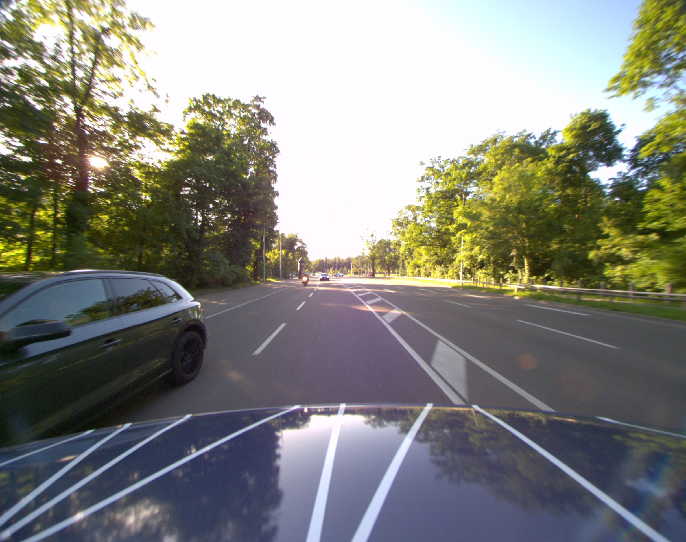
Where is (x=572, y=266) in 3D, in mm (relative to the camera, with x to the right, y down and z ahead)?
(16418, -288, 18299)

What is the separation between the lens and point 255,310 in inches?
463

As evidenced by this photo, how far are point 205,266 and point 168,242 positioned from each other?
14.3 ft

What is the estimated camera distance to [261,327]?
8.07 metres

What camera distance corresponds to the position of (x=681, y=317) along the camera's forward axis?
758cm

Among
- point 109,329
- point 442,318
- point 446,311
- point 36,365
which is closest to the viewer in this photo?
point 36,365

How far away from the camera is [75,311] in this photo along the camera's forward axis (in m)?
2.72

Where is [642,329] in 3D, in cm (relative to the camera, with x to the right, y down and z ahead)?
(821, 160, 700)

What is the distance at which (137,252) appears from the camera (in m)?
20.8

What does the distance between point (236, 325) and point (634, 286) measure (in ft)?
61.9

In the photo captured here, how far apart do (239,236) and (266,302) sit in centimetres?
1389

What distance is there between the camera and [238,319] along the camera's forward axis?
9.66m

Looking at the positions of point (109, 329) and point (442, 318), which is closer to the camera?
point (109, 329)

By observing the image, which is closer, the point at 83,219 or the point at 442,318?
the point at 442,318

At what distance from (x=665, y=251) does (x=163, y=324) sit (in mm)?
21056

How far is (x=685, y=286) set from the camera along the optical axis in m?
11.1

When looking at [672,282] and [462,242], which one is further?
[462,242]

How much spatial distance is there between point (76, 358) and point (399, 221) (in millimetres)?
66531

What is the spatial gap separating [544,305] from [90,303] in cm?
1497

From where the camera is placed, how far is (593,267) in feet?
56.3

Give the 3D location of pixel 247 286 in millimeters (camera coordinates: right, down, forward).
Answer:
(-11106, 1782, 29854)

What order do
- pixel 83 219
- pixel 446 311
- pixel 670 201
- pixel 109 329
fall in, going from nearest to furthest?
pixel 109 329 < pixel 446 311 < pixel 83 219 < pixel 670 201

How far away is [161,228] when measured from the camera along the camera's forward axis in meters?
18.1
